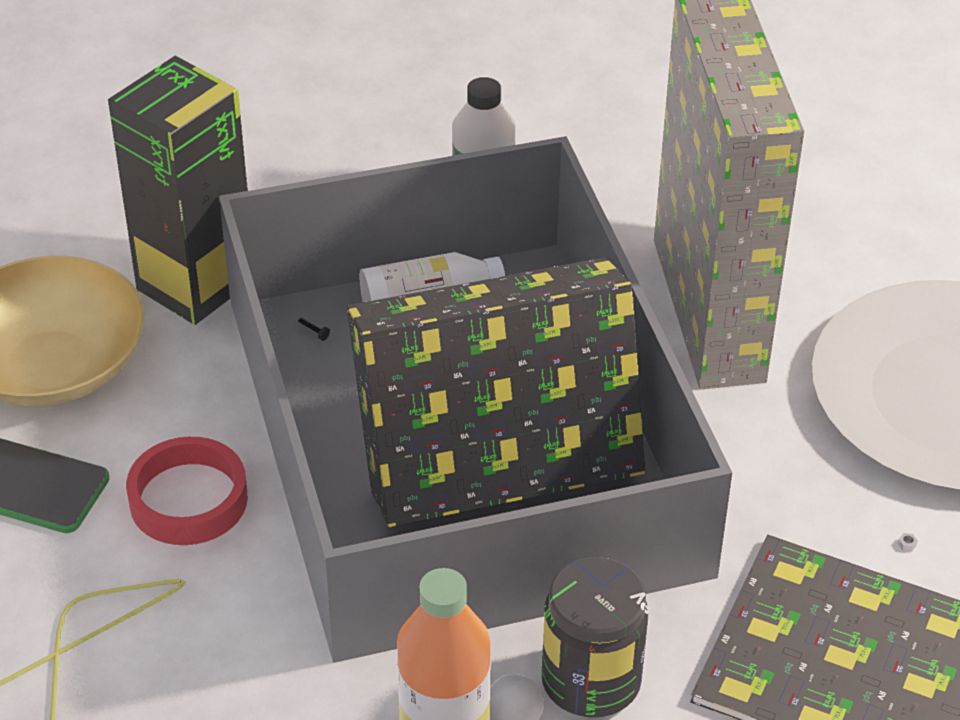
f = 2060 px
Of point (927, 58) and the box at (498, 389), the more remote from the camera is point (927, 58).
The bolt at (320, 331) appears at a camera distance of 1.73 metres.
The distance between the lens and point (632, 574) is 1.44 metres.
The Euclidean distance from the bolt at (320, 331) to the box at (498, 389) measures 0.24 metres.
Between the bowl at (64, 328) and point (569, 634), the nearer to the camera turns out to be point (569, 634).
